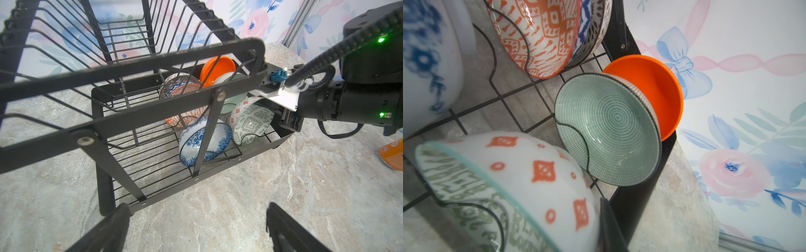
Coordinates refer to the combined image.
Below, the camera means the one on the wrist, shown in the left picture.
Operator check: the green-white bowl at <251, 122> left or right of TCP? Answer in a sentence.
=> For alignment with the green-white bowl at <251, 122>, the direction of travel is right.
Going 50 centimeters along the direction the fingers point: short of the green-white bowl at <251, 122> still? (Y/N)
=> N
